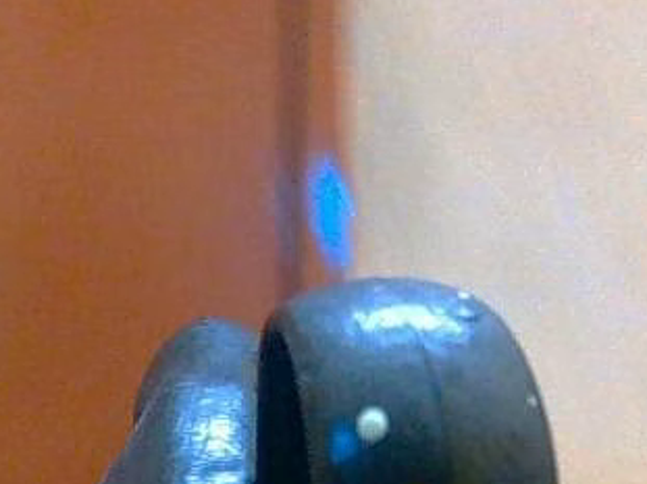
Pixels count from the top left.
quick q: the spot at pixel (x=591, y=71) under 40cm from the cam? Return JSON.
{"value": false}
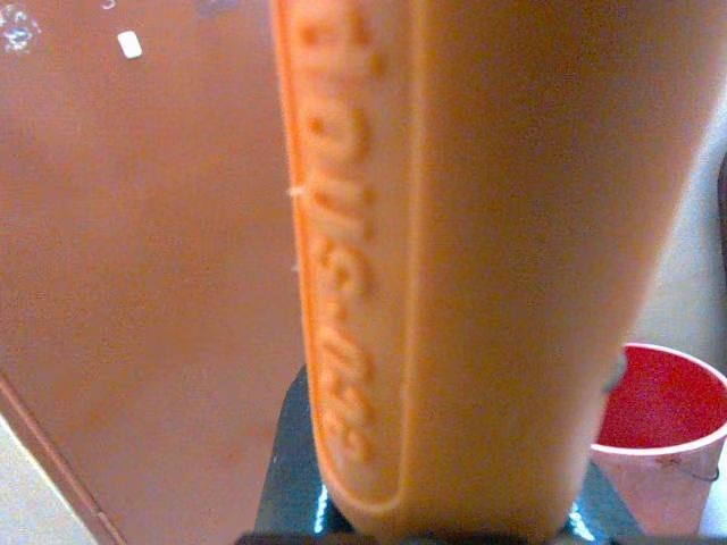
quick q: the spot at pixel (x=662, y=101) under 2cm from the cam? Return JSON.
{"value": false}
